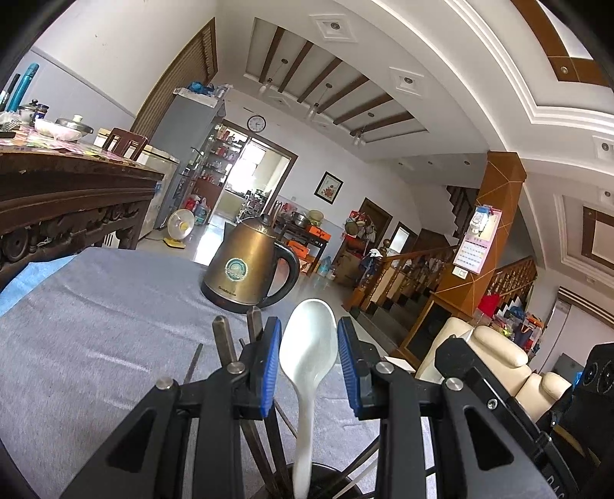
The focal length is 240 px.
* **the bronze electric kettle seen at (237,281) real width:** 0.23 metres
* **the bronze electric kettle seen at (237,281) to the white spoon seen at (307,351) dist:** 0.42 metres
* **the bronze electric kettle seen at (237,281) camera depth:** 0.52 metres
